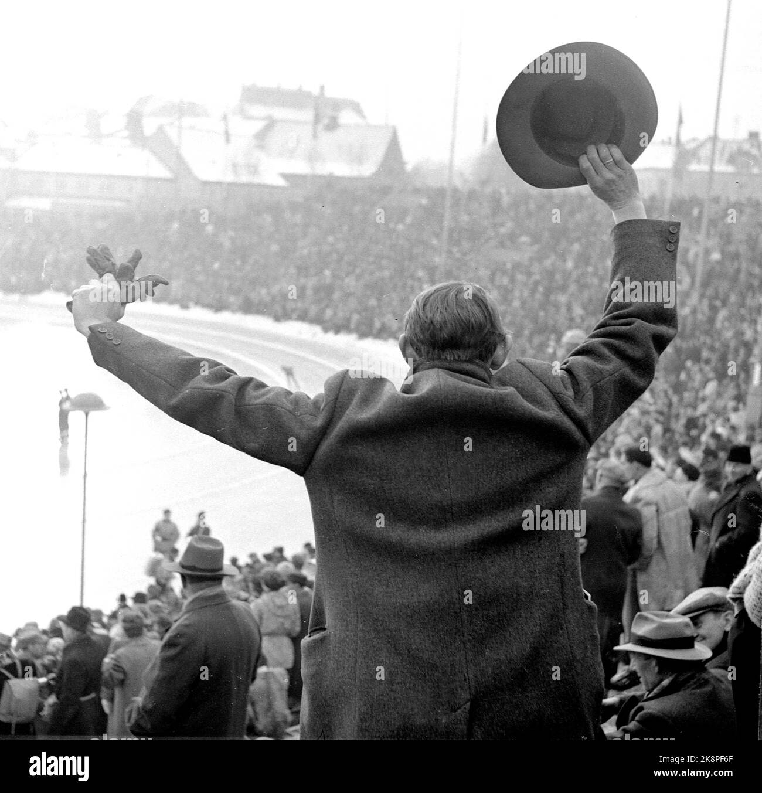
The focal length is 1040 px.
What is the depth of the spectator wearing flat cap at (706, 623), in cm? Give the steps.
Edges: (712, 587), (712, 670)
Actual size ~ 21.6 cm
Size in pixels = 670 - 587 = 83 px
Depth = focal length * actual size / size in pixels = 1040 * 21.6 / 83 = 270.7 cm
